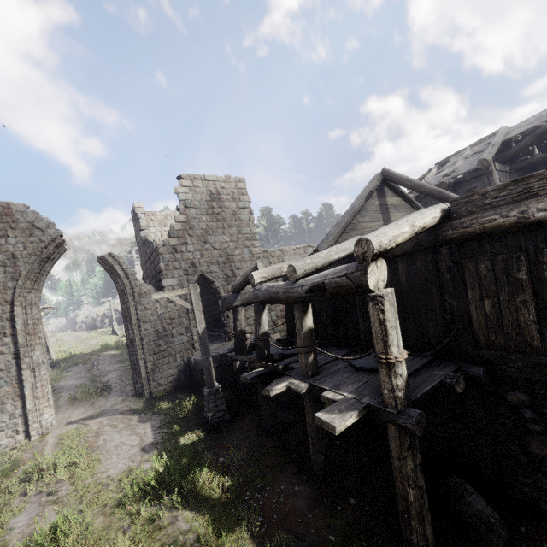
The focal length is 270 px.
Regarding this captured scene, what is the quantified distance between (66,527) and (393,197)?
47.6ft

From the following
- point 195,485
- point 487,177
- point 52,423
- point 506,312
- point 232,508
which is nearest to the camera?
point 506,312

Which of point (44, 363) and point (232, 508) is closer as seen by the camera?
point (232, 508)

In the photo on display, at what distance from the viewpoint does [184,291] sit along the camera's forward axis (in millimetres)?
9422

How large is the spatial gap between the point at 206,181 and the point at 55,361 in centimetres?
2045

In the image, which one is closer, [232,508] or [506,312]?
[506,312]

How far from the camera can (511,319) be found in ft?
15.2

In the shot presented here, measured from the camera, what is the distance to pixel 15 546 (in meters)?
5.51

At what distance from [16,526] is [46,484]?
133cm

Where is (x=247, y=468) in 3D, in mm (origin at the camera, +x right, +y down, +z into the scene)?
(-656, 4918, 6887)

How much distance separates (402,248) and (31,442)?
14.0 meters

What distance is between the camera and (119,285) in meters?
12.8

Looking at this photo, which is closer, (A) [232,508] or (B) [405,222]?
(B) [405,222]

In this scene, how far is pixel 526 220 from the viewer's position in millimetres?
4301

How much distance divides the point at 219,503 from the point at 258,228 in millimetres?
48802

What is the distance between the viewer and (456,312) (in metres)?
5.28

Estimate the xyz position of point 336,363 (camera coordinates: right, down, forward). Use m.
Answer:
(1.54, 2.21, 6.71)

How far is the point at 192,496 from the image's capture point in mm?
6152

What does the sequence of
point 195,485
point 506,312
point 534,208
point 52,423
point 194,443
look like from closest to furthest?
point 534,208 < point 506,312 < point 195,485 < point 194,443 < point 52,423

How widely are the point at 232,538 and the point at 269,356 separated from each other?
4.20m

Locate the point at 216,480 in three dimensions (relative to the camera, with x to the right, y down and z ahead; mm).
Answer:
(-1343, 4896, 6461)

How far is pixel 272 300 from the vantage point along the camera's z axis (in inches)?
283

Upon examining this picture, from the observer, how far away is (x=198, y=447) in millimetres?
7977
